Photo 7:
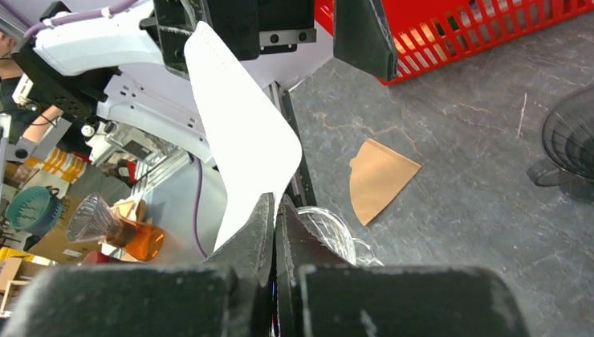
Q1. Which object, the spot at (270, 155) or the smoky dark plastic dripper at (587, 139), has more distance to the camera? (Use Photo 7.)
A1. smoky dark plastic dripper at (587, 139)

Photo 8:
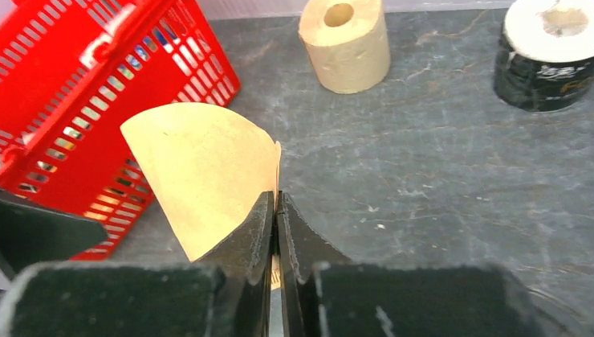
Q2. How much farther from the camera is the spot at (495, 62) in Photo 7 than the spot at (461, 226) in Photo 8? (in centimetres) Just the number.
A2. 9.8

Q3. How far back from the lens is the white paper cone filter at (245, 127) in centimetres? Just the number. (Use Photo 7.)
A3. 14.0

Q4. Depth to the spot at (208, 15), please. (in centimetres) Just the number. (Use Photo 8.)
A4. 71.7

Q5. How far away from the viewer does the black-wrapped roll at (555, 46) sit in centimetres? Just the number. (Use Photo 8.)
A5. 35.0

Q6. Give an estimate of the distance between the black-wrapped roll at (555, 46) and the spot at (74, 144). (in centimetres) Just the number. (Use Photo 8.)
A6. 53.6

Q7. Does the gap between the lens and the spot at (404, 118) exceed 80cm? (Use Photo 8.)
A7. No

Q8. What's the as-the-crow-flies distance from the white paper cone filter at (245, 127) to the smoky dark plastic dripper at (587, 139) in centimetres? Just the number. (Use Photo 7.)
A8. 37.8

